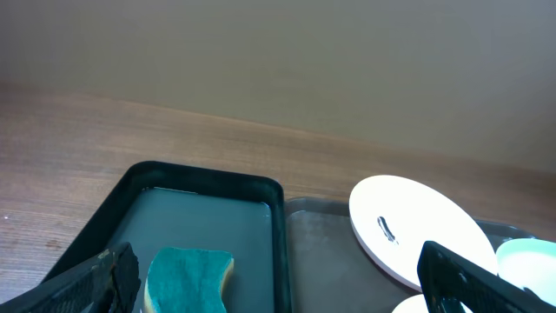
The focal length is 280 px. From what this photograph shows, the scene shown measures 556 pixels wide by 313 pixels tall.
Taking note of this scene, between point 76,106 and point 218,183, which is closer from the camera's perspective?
point 218,183

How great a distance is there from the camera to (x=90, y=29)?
20.84 inches

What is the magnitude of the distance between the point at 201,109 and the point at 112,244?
0.38m

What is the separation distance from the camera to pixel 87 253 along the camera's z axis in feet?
0.82

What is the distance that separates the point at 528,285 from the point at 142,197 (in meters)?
0.49

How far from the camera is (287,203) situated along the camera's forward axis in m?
0.38

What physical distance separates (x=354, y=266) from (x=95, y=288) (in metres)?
0.29

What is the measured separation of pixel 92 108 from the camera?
533 mm

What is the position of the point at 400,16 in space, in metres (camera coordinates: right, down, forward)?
(0.230, -0.264, 0.527)

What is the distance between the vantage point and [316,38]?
545 mm

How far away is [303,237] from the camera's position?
34.3 cm

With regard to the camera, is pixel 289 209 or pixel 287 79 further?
pixel 287 79

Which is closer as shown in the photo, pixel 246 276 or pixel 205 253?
pixel 205 253

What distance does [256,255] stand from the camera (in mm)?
305

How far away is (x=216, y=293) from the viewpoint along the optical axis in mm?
228

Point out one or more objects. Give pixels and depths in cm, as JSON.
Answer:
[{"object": "sponge", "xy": [188, 277], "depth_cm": 23.4}]

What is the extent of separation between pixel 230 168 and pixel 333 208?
171mm

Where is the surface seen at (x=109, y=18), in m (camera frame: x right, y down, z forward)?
(-0.315, -0.258, 0.520)
